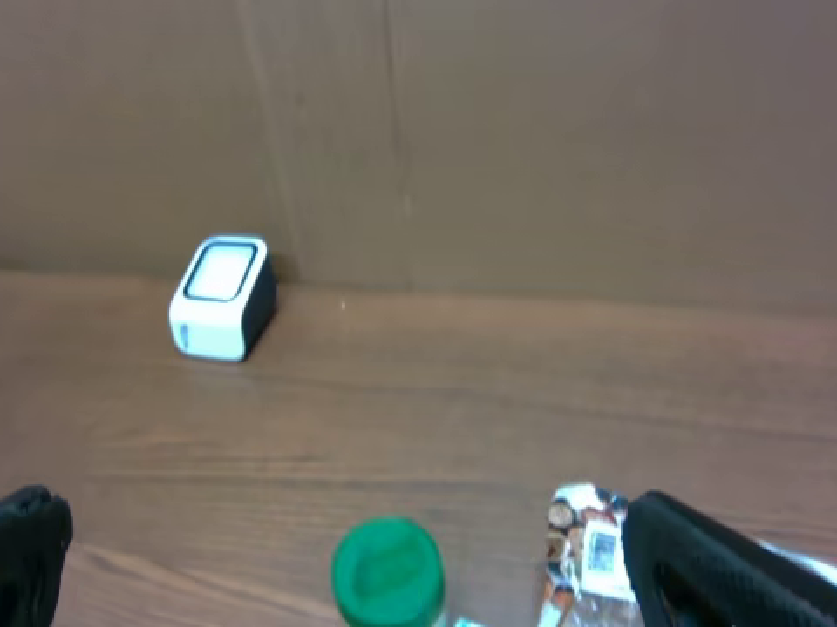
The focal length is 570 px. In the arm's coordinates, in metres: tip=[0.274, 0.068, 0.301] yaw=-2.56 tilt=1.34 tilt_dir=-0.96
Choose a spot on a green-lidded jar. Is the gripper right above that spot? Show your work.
Green-lidded jar: pixel (387, 566)
Where the gripper would land: below the picture
Gap right in the picture ~ -0.014 m
Gap up in the picture ~ 0.116 m
Picture right, in the arm's axes = (cos(yaw), sin(yaw)) = (cos(-2.56), sin(-2.56)) = (-0.836, -0.549)
Picture up, in the arm's axes = (-sin(yaw), cos(yaw)) = (0.549, -0.836)
Move = gap right * picture right + gap up * picture up = -0.014 * (-0.836, -0.549) + 0.116 * (0.549, -0.836) = (0.075, -0.089) m
New position = tip + move = (0.274, 0.068) + (0.075, -0.089) = (0.349, -0.021) m
Length of the move = sqrt(0.075**2 + (-0.089)**2) = 0.116 m
Lined up (within 0.02 m)? 0.116 >= 0.02, so no
